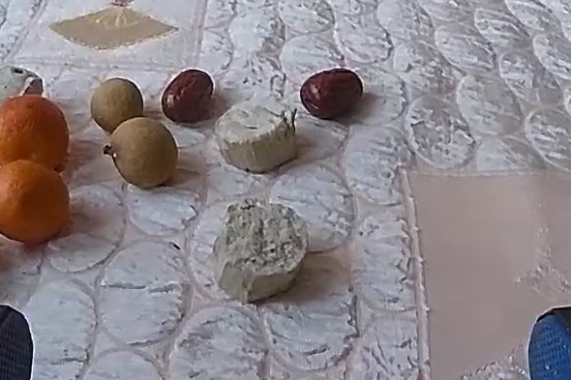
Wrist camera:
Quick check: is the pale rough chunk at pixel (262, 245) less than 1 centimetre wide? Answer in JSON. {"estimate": false}
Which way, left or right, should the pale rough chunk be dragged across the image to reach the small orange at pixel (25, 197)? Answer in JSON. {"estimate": "left"}
